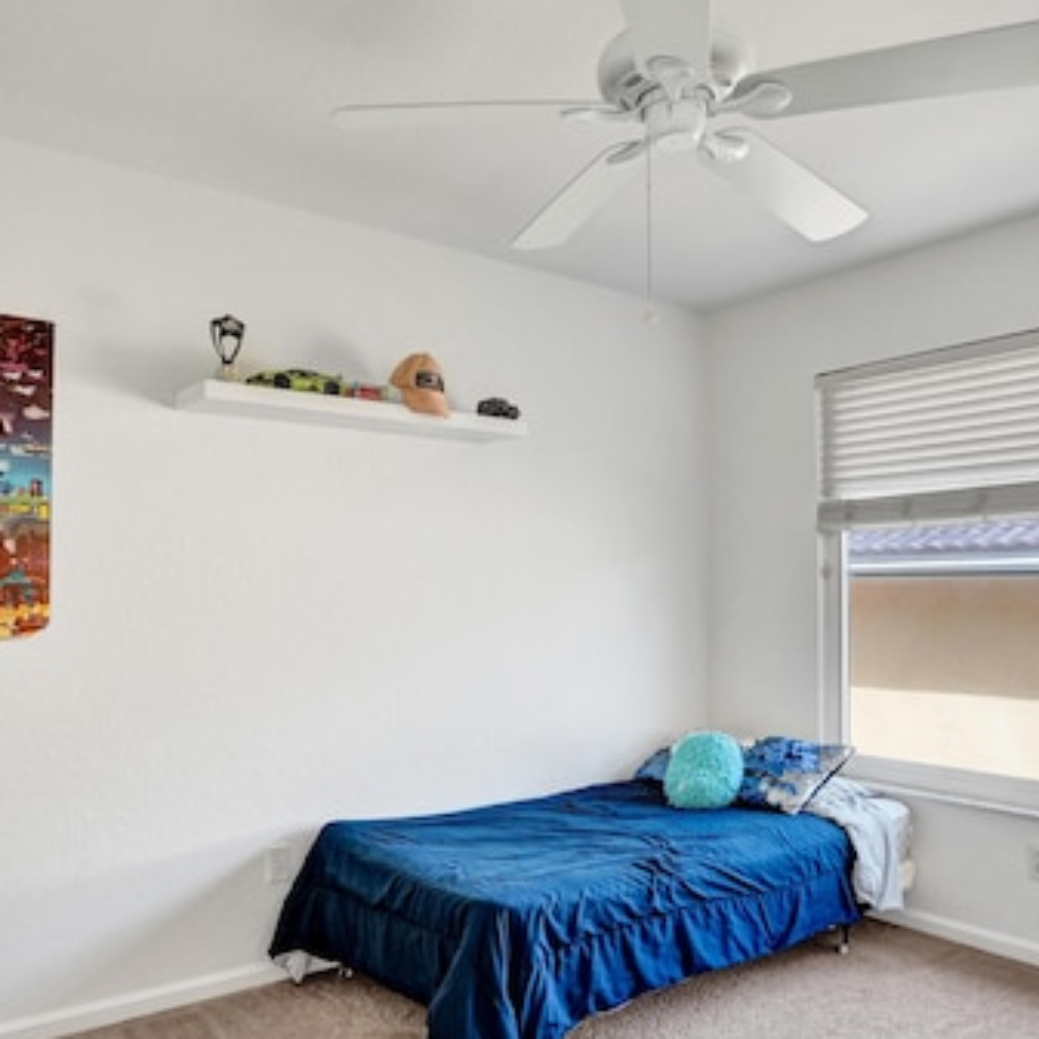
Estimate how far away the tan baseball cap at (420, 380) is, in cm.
344.5
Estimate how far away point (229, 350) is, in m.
3.203
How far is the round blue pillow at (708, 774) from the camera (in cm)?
388.1
